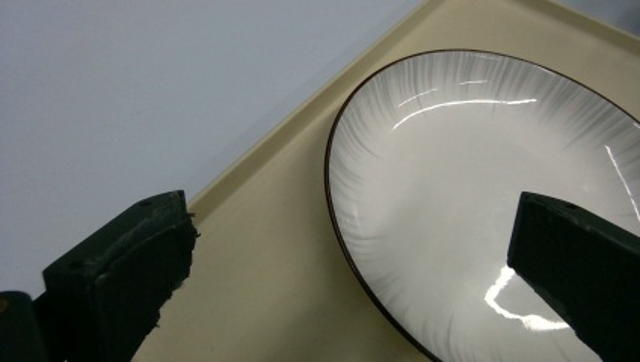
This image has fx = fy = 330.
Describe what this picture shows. A shiny white round dish with grey streaks and a dark edge sits on a beige tray against a pale bluish-grey surface, with two dark gripper fingers in the foreground.
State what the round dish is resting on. The round dish is resting on a beige tray.
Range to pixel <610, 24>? 10.2 in
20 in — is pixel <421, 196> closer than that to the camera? yes
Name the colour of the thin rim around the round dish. The thin rim is dark brown.
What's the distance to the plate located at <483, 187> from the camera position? 7.3 in
